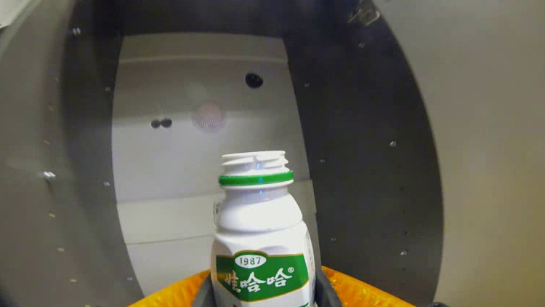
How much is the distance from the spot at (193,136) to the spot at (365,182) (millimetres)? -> roughly 281 mm
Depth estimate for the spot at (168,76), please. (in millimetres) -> roughly 362 mm
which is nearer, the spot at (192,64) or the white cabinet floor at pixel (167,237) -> the white cabinet floor at pixel (167,237)
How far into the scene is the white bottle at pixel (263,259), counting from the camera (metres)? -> roughly 0.091 m
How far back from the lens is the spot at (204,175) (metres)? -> roughly 0.365 m
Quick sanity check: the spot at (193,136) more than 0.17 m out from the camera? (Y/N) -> Y
